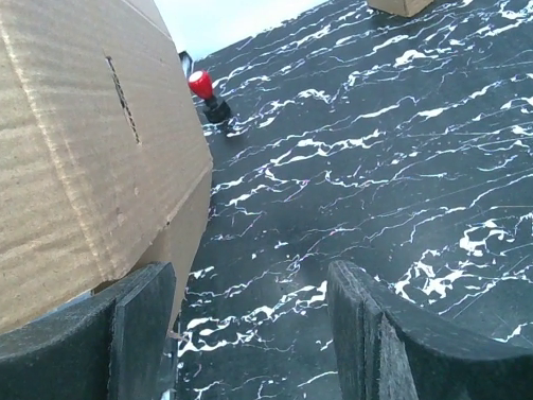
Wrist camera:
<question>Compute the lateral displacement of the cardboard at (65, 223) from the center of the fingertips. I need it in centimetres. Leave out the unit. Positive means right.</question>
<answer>-4.5</answer>
